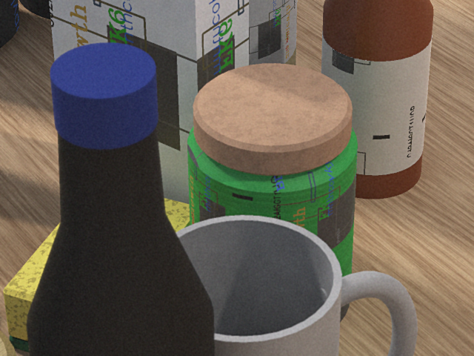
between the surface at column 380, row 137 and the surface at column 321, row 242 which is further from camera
the surface at column 380, row 137

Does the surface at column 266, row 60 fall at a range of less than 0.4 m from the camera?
no

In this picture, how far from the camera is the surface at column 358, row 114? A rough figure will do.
0.73 m

